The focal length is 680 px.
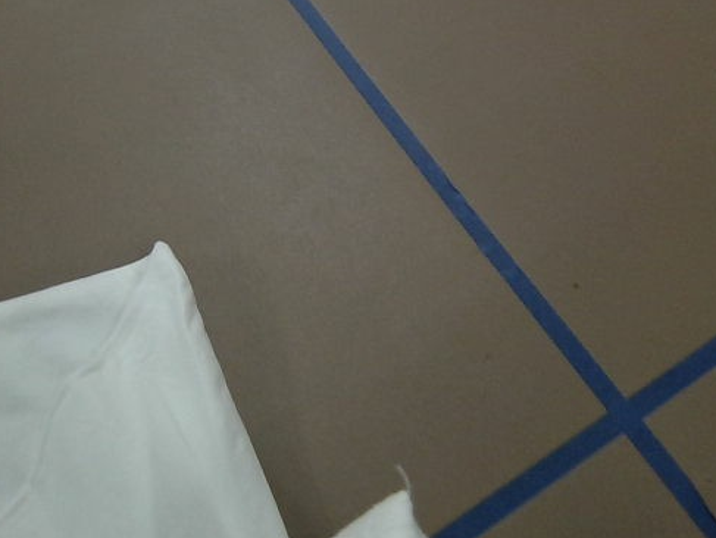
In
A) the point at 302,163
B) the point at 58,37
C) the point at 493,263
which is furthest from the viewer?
the point at 58,37

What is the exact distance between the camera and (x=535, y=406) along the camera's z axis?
300 millimetres

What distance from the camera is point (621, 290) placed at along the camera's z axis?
32.1 cm

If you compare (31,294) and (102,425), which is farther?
(31,294)

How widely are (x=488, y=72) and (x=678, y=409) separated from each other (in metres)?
0.20

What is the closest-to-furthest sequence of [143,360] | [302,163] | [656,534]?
1. [656,534]
2. [143,360]
3. [302,163]

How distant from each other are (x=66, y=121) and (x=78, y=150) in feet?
0.07

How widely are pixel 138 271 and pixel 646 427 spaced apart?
23.5 cm

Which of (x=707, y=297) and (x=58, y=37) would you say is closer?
(x=707, y=297)

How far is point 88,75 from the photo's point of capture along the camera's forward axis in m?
0.38

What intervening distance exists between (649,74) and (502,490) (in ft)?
0.77

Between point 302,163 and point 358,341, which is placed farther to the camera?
point 302,163

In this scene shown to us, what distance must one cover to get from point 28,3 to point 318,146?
8.20 inches

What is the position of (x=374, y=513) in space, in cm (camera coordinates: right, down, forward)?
(0.4, 6.0, 16.9)

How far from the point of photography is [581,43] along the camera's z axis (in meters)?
0.38

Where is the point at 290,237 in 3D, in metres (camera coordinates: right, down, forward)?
(-0.033, -0.016, 0.334)

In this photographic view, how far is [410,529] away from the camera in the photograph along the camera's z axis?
161 mm

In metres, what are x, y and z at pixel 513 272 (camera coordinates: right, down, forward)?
(0.074, 0.002, 0.325)

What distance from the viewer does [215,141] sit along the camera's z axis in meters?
0.36

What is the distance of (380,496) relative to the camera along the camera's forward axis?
0.29m

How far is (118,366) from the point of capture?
0.31 meters

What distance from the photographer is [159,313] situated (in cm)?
30.8

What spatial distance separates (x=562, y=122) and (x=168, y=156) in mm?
208
